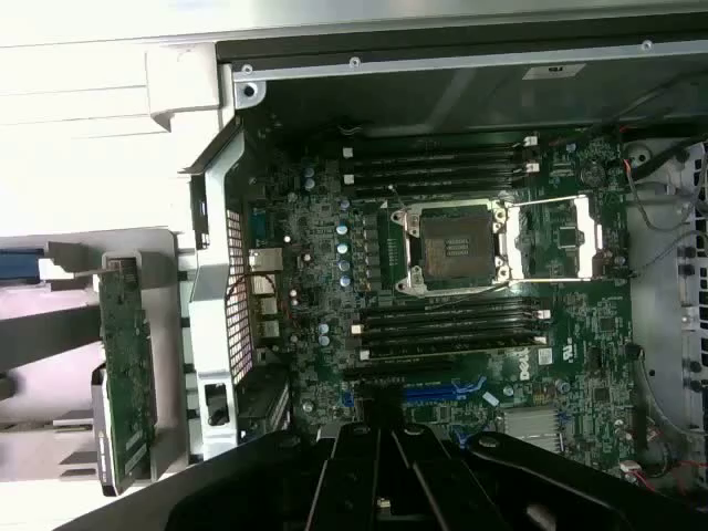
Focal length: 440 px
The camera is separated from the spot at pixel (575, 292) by 0.355 metres.
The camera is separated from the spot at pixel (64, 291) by 0.362 metres.
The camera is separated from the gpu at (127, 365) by 0.309 metres.
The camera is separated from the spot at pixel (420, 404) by 0.356 metres.
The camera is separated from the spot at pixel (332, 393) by 0.355 metres.
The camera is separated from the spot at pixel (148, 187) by 0.367 metres.
